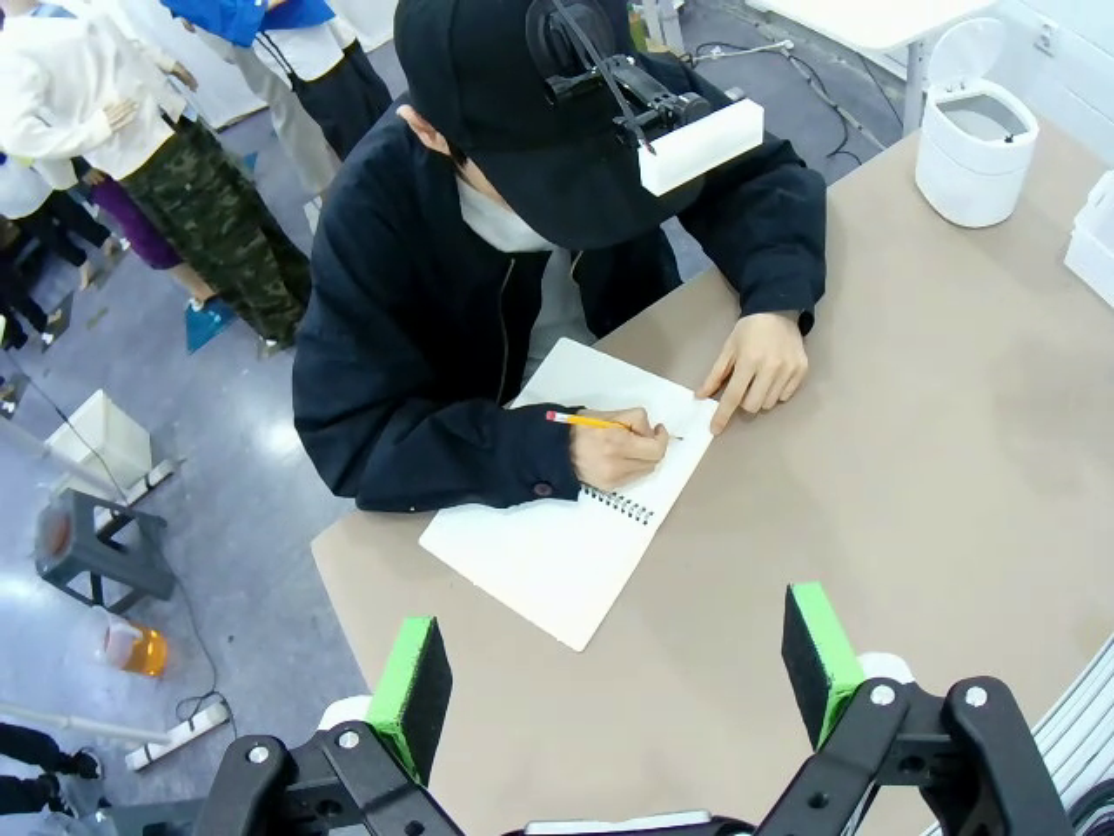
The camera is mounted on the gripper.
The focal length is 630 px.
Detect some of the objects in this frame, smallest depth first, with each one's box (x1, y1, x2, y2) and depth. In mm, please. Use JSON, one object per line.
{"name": "white trash bin", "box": [916, 17, 1039, 228], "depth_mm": 516}
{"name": "white spiral notebook", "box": [419, 340, 717, 651], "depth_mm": 586}
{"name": "gray plastic stool", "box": [35, 489, 176, 615], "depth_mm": 1466}
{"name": "white power strip", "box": [125, 704, 230, 772], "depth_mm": 1500}
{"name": "white plastic box", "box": [47, 390, 153, 502], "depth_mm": 1769}

